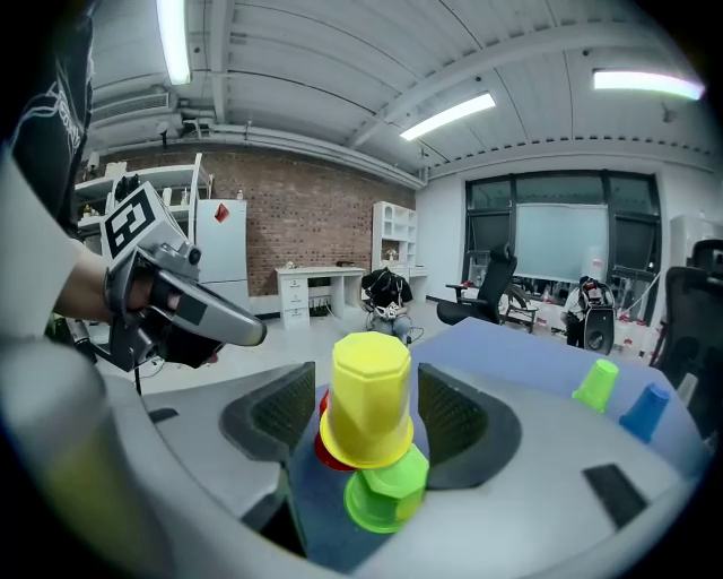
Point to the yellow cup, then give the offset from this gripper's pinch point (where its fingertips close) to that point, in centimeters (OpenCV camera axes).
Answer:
(369, 396), offset (0.9, 0.7, -2.6)

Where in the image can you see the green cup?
(383,492)

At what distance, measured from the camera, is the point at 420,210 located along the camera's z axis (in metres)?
3.62

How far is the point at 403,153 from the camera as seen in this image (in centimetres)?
271.3

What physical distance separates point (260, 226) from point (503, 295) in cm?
362.8

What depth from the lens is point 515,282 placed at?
250.4 cm

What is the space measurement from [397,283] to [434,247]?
2.29m

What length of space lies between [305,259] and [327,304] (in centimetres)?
82.1

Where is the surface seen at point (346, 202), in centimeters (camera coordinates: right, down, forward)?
(-32.9, -138.6, 277.9)

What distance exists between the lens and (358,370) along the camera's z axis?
8.3cm

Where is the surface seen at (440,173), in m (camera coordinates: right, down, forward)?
(1.552, -2.276, 3.022)

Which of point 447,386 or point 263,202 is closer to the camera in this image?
point 447,386

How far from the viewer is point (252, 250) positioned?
2089mm

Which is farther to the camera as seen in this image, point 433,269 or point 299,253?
point 433,269

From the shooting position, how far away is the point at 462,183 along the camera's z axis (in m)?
2.83

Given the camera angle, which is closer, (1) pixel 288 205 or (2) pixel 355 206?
(1) pixel 288 205

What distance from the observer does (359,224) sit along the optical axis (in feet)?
9.87

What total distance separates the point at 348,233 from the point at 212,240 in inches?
80.25

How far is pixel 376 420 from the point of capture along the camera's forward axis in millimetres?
83
